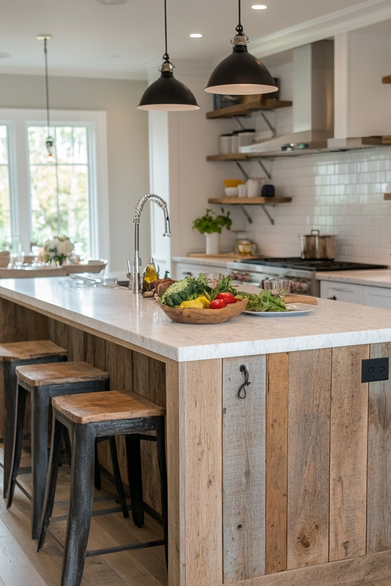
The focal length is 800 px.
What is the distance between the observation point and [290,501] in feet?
8.65

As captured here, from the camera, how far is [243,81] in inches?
138

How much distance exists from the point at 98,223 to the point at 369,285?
4314 mm

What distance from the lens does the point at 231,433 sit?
99.1 inches

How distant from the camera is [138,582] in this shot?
2.82 meters

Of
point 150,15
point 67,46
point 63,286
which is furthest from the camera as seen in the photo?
point 67,46

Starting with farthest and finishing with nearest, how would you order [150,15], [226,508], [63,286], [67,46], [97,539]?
[67,46], [150,15], [63,286], [97,539], [226,508]

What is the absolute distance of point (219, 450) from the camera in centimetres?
250

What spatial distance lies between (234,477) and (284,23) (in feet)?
13.8

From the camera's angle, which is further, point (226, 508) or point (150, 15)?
point (150, 15)

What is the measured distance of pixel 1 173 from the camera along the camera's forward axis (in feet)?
27.3

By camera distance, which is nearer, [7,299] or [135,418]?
[135,418]

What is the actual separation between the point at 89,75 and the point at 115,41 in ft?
5.81

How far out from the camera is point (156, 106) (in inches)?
171

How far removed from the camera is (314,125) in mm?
5966

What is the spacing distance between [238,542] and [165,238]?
5083mm

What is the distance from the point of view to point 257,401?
100 inches

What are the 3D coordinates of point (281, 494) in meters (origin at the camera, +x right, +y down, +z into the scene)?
(0.28, 0.66, 2.62)

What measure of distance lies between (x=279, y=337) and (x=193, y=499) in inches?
22.8

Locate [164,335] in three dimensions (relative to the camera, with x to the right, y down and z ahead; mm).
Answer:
(-102, 139, 2625)

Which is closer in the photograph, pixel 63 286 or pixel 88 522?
pixel 88 522

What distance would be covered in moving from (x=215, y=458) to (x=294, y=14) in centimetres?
396

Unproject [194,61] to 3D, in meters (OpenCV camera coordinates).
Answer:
(-0.01, -2.07, 7.28)
